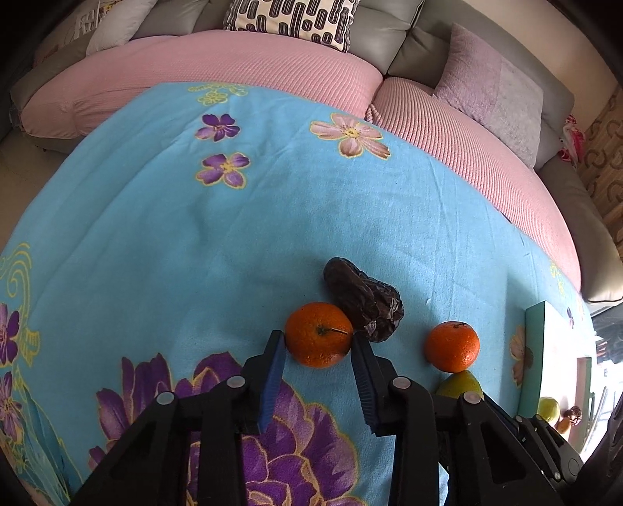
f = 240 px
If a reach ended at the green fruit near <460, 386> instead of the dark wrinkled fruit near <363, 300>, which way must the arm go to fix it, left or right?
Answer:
Left.
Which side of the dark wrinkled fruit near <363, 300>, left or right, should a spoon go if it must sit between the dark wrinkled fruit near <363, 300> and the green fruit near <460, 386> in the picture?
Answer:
Right.
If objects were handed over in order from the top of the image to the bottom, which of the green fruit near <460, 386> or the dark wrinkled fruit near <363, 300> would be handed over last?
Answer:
The green fruit.
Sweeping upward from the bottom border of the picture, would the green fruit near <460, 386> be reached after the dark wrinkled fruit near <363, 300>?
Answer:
No.
